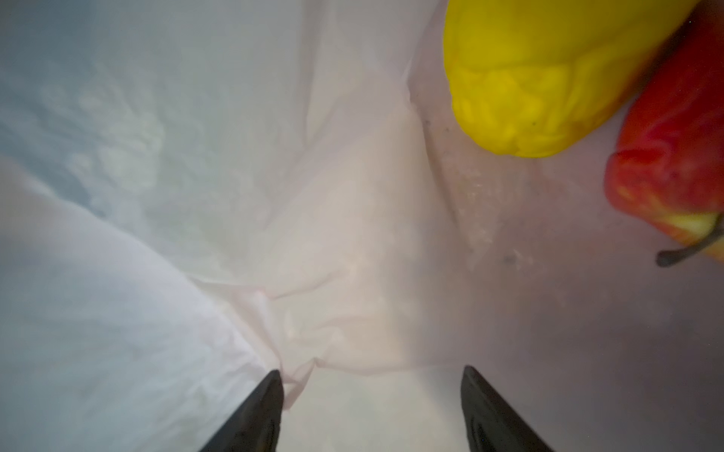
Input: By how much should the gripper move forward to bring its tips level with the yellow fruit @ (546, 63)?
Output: 2.2 cm.
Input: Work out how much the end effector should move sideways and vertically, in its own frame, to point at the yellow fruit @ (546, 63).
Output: Right 5.1 cm, then up 9.6 cm.
